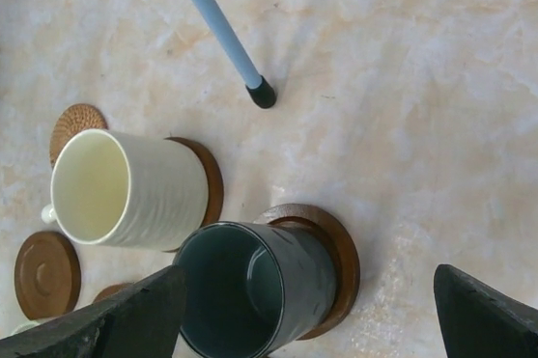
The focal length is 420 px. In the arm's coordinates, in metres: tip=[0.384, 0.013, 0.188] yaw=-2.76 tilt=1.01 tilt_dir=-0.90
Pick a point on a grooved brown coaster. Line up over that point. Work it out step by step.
Grooved brown coaster: at (293, 215)
Where the gripper would land: (412, 261)
Offset right in the picture ~ -0.093 m
Offset up in the picture ~ 0.036 m
Picture right, in the arm's axes = (cos(yaw), sin(yaw)) = (cos(-2.76), sin(-2.76)) = (-0.928, -0.372)
Picture up, in the arm's axes = (-sin(yaw), cos(yaw)) = (0.372, -0.928)
Move = offset right * picture right + offset up * picture up = -0.093 * (-0.928, -0.372) + 0.036 * (0.372, -0.928) = (0.100, 0.001) m
Target = tip + move = (0.384, 0.013) + (0.100, 0.001) = (0.484, 0.014) m
Length of the move = sqrt(0.100**2 + 0.001**2) = 0.100 m
Lined up before the move (within 0.02 m)? 0.100 >= 0.02, so no
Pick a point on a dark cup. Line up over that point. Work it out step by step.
Dark cup: at (258, 266)
Where the gripper would land: (412, 261)
Offset right in the picture ~ -0.123 m
Offset up in the picture ~ -0.006 m
Picture right, in the arm's axes = (cos(yaw), sin(yaw)) = (cos(-2.76), sin(-2.76)) = (-0.928, -0.372)
Picture up, in the arm's axes = (-sin(yaw), cos(yaw)) = (0.372, -0.928)
Move = offset right * picture right + offset up * picture up = -0.123 * (-0.928, -0.372) + (-0.006) * (0.372, -0.928) = (0.112, 0.051) m
Target = tip + move = (0.384, 0.013) + (0.112, 0.051) = (0.496, 0.064) m
Length of the move = sqrt(0.112**2 + 0.051**2) = 0.123 m
Lined up before the move (within 0.02 m)? 0.123 >= 0.02, so no
